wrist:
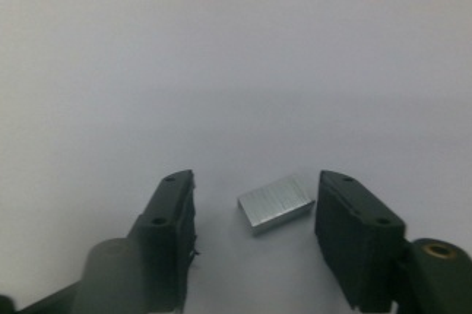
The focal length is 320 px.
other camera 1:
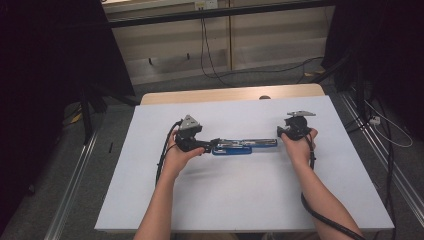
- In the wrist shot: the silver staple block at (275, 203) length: 2 cm
